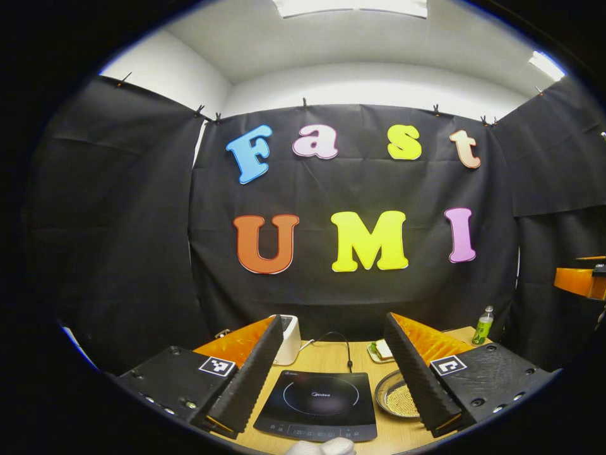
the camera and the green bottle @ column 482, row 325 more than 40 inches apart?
no
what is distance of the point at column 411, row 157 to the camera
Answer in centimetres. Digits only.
81.4
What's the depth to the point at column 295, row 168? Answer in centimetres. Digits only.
89.4
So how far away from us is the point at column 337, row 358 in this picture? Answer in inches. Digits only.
23.0
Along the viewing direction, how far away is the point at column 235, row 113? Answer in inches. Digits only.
43.8
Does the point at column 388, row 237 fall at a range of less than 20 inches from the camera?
no
